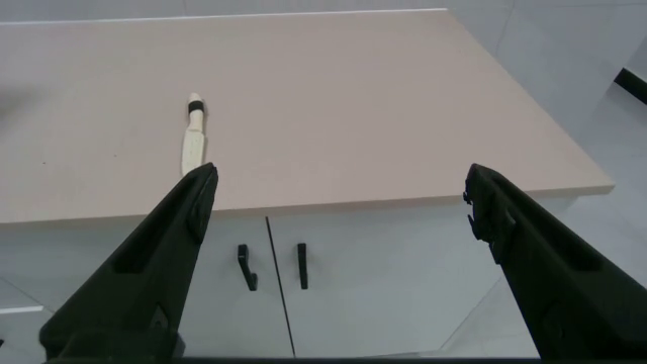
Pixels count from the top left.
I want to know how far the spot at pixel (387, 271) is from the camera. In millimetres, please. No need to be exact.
520
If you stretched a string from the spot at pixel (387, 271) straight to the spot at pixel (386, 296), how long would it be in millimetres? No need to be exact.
94
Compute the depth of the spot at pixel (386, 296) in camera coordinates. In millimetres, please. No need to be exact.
587
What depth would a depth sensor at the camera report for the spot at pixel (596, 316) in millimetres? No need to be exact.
64
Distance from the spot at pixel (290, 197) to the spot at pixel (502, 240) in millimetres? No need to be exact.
288
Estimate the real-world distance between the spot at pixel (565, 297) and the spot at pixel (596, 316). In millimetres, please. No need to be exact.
9
